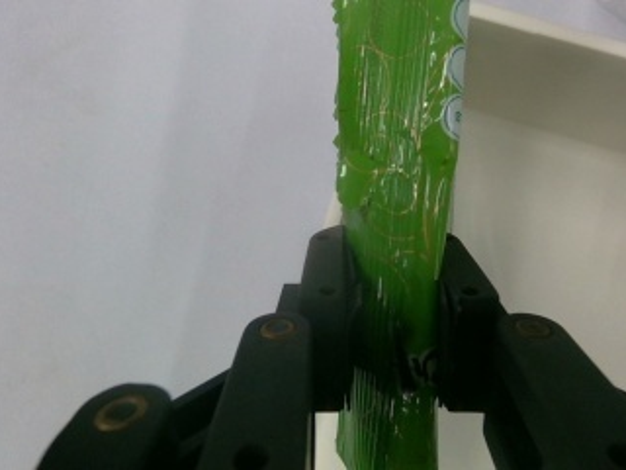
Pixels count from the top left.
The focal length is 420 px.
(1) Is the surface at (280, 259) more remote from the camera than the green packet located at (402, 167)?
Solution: yes
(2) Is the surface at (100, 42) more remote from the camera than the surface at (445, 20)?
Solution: yes
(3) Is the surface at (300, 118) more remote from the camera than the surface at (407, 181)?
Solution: yes
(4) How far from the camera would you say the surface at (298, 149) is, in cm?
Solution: Seen from the camera, the surface at (298, 149) lies at a depth of 21.7 cm.
